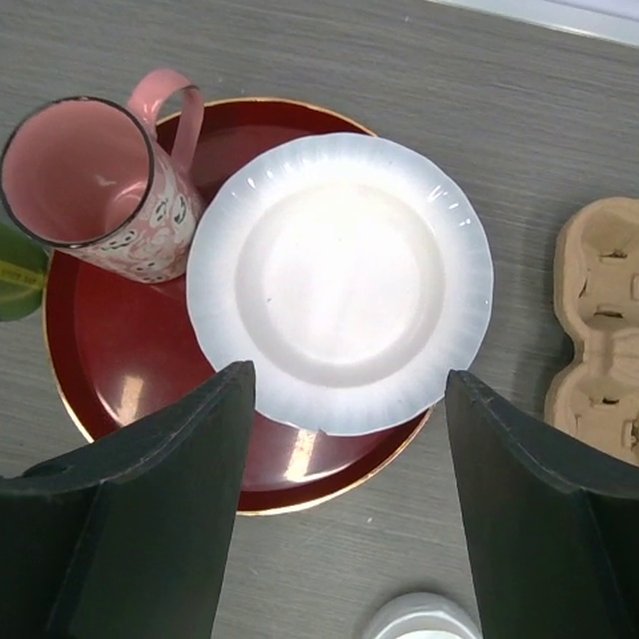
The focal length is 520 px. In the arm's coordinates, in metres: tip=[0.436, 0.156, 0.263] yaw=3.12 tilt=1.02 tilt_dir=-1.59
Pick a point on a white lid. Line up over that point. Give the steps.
White lid: pixel (418, 615)
Going straight down, the gripper lands at: (354, 391)
Gap right in the picture: about 0.044 m
Gap up in the picture: about -0.151 m
Picture right, in the arm's axes = (cos(yaw), sin(yaw)) = (cos(3.12), sin(3.12)) = (-1.000, 0.022)
Picture up, in the arm's axes = (-sin(yaw), cos(yaw)) = (-0.022, -1.000)
Move = gap right * picture right + gap up * picture up = 0.044 * (-1.000, 0.022) + (-0.151) * (-0.022, -1.000) = (-0.041, 0.152) m
Goal = tip + move = (0.436, 0.156) + (-0.041, 0.152) = (0.395, 0.308) m
Length of the move = sqrt((-0.041)^2 + 0.152^2) = 0.157 m
Lined up before moving (within 0.02 m)? 0.157 >= 0.02, so no
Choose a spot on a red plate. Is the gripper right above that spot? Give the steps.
Red plate: pixel (125, 356)
Going straight down, the gripper lands at: (354, 391)
Gap right in the picture: about -0.172 m
Gap up in the picture: about 0.025 m
Picture right, in the arm's axes = (cos(yaw), sin(yaw)) = (cos(3.12), sin(3.12)) = (-1.000, 0.022)
Picture up, in the arm's axes = (-sin(yaw), cos(yaw)) = (-0.022, -1.000)
Move = gap right * picture right + gap up * picture up = -0.172 * (-1.000, 0.022) + 0.025 * (-0.022, -1.000) = (0.171, -0.029) m
Goal = tip + move = (0.436, 0.156) + (0.171, -0.029) = (0.607, 0.127) m
Length of the move = sqrt(0.171^2 + (-0.029)^2) = 0.173 m
Lined up (within 0.02 m)? 0.173 >= 0.02, so no
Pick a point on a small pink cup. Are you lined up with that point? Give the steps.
Small pink cup: pixel (91, 187)
Going straight down, the gripper lands at: (354, 391)
Gap right in the picture: about -0.160 m
Gap up in the picture: about 0.122 m
Picture right, in the arm's axes = (cos(yaw), sin(yaw)) = (cos(3.12), sin(3.12)) = (-1.000, 0.022)
Picture up, in the arm's axes = (-sin(yaw), cos(yaw)) = (-0.022, -1.000)
Move = gap right * picture right + gap up * picture up = -0.160 * (-1.000, 0.022) + 0.122 * (-0.022, -1.000) = (0.157, -0.126) m
Goal = tip + move = (0.436, 0.156) + (0.157, -0.126) = (0.593, 0.030) m
Length of the move = sqrt(0.157^2 + (-0.126)^2) = 0.201 m
Lined up (within 0.02 m)? 0.201 >= 0.02, so no
